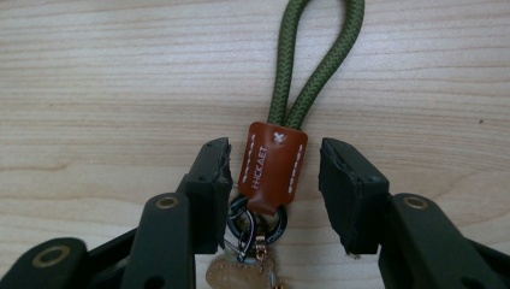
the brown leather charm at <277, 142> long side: 4cm
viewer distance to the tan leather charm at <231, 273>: 13cm
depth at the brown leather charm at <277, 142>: 11cm
